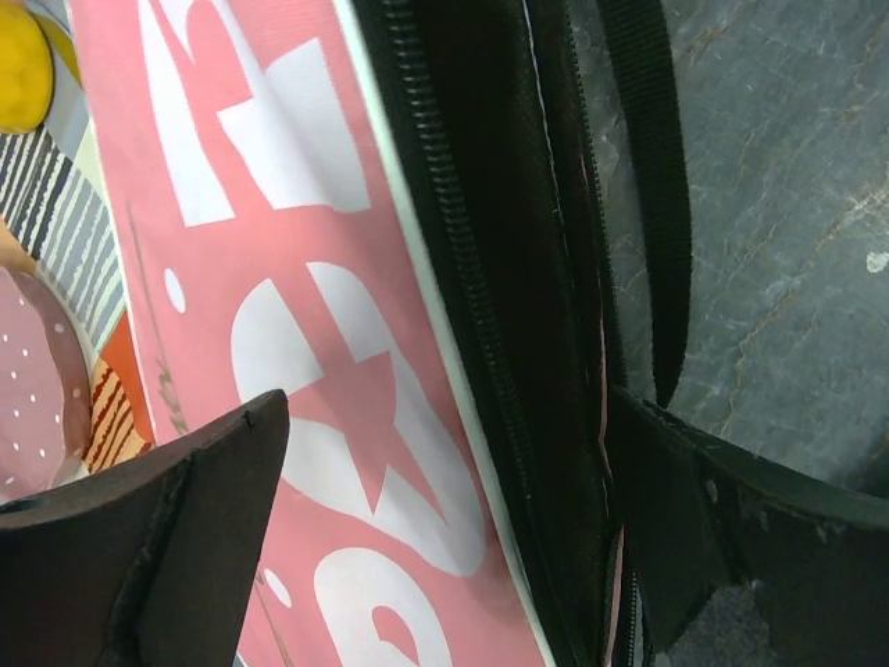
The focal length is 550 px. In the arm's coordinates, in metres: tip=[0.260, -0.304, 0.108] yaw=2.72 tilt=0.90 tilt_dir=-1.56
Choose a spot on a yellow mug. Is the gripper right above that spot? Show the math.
Yellow mug: at (25, 59)
Going straight down, the gripper lands at: (551, 362)
Error right in the image ≈ -0.340 m
Error up in the image ≈ 0.181 m
Image right, in the arm's axes = (cos(yaw), sin(yaw)) = (cos(2.72), sin(2.72)) = (-0.912, 0.409)
Image up, in the arm's axes = (-sin(yaw), cos(yaw)) = (-0.409, -0.912)
Move = error right × image right + error up × image up = -0.340 × (-0.912, 0.409) + 0.181 × (-0.409, -0.912) = (0.236, -0.304) m
Target = tip + move = (0.260, -0.304) + (0.236, -0.304) = (0.496, -0.608) m
Length of the move = √(0.236² + (-0.304)²) = 0.385 m
Lined up (within 0.02 m)? 0.385 ≥ 0.02, so no
